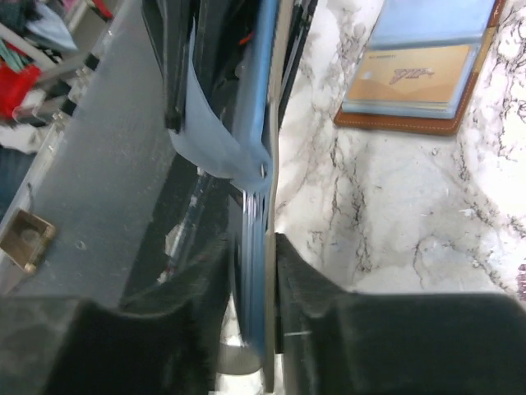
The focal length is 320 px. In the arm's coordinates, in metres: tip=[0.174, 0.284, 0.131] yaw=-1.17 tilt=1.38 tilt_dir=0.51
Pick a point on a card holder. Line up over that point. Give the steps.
Card holder: at (426, 117)
Where the gripper would land: (338, 289)
Gap right in the image ≈ 0.089 m
Gap up in the image ≈ 0.121 m
Image right, in the arm's axes = (cos(yaw), sin(yaw)) = (cos(-1.17), sin(-1.17)) = (0.390, -0.921)
Image up, in the arm's axes = (-sin(yaw), cos(yaw)) = (0.921, 0.390)
Move = gap right * image right + gap up * image up = 0.089 * (0.390, -0.921) + 0.121 * (0.921, 0.390) = (0.146, -0.035) m
Goal = tip + move = (0.174, 0.284) + (0.146, -0.035) = (0.320, 0.249) m
Length of the move = sqrt(0.146^2 + (-0.035)^2) = 0.150 m
Lined up before moving (within 0.02 m)? 0.150 >= 0.02, so no
